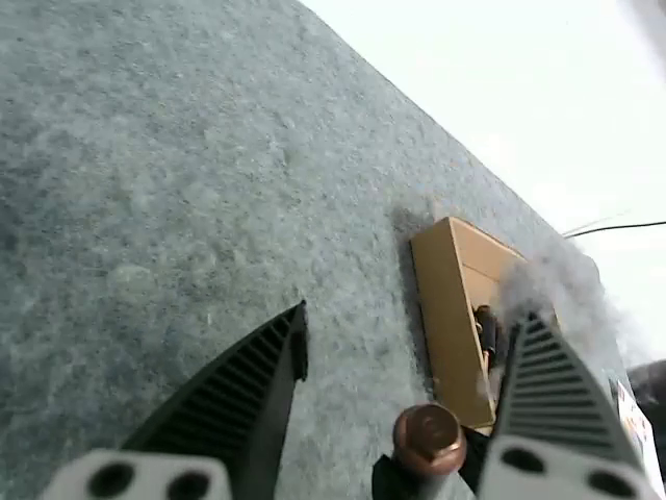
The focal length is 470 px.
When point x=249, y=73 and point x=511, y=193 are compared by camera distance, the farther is point x=511, y=193.
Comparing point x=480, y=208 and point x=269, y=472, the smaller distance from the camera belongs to point x=269, y=472.
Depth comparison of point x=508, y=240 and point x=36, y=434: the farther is point x=508, y=240.
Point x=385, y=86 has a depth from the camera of 18.2 in.
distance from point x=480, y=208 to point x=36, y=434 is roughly 17.7 in
